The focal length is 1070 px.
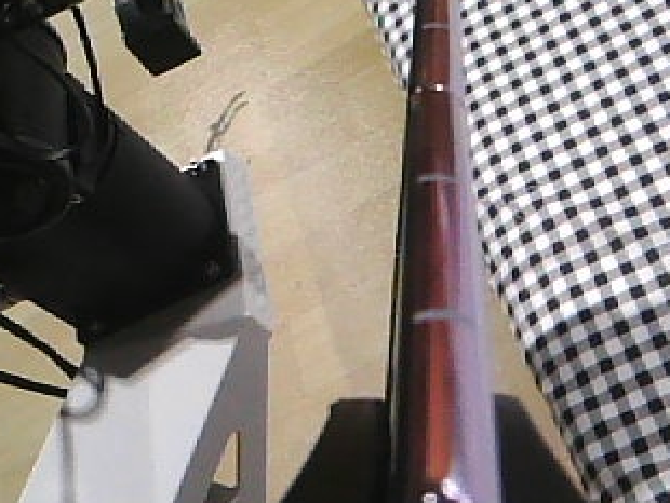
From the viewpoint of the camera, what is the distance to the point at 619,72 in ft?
2.696

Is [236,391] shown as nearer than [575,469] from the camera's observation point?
Yes

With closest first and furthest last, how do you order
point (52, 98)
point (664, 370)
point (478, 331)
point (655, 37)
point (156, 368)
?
point (478, 331) < point (52, 98) < point (156, 368) < point (664, 370) < point (655, 37)

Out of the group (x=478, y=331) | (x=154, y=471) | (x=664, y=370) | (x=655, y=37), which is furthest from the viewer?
(x=655, y=37)

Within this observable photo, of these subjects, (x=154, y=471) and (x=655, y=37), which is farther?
(x=655, y=37)

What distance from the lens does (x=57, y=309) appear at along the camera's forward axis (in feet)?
1.743

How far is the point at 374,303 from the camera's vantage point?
1485mm

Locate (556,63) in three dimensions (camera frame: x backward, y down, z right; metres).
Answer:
(-0.855, -0.153, 0.181)

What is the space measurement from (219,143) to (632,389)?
1.182 meters

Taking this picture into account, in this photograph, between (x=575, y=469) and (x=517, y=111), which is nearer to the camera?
(x=575, y=469)

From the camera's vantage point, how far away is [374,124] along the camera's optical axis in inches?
64.89

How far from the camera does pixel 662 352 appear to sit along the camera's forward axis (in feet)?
2.299

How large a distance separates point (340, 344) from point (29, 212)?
1.016 meters

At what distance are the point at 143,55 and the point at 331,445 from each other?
30.3cm

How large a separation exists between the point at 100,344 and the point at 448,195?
457mm

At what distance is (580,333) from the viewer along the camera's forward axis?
0.740m

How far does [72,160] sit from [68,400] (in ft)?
0.494

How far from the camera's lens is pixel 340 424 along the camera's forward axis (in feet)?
0.361

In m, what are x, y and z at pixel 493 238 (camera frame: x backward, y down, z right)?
(-0.808, -0.010, 0.122)

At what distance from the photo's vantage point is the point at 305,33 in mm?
1829

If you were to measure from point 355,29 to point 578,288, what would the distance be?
1.100m

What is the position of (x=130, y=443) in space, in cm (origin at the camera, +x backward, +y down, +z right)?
(-53.4, 9.3, -9.7)

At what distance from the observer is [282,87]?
5.866ft
